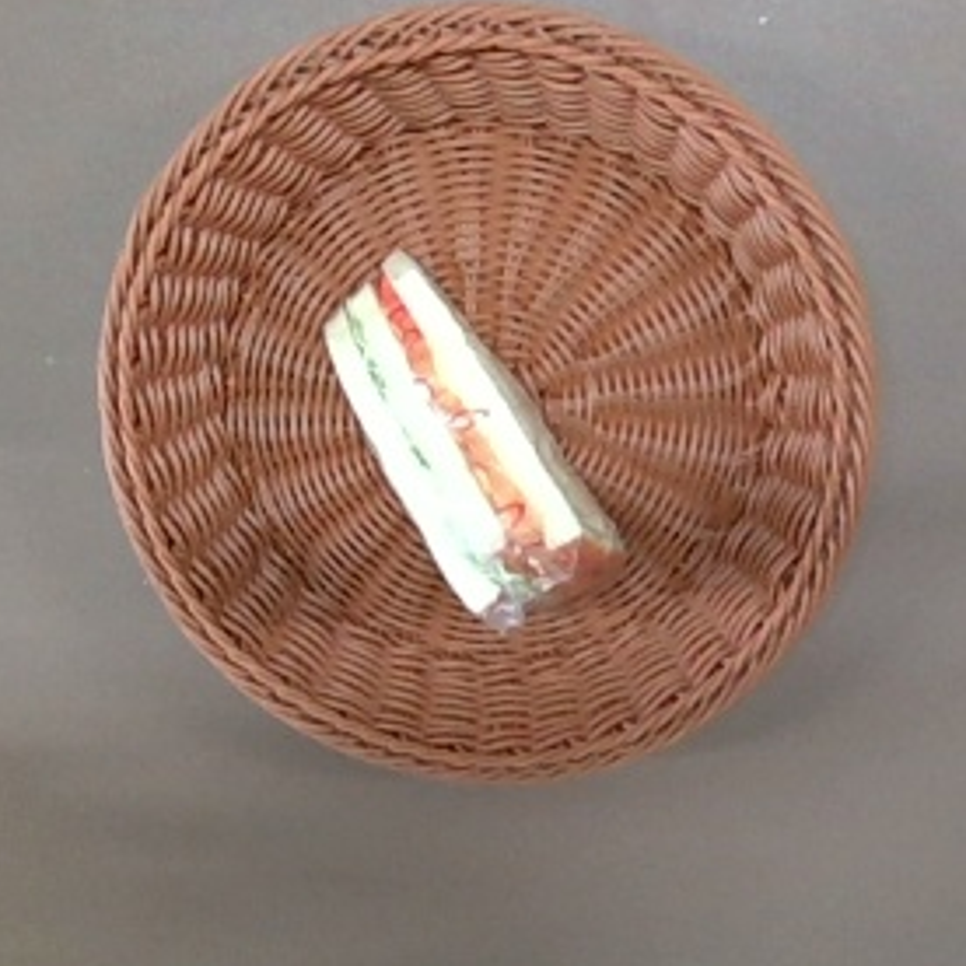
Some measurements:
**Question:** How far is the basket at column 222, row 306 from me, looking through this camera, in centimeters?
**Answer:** 53.9 centimeters

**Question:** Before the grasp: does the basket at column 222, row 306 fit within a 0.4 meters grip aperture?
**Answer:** Yes

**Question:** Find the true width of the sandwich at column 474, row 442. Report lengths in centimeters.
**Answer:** 5.7 centimeters

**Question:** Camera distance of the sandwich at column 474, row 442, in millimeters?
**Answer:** 478 millimeters

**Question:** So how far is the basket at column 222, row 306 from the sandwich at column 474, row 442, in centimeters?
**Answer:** 13.7 centimeters

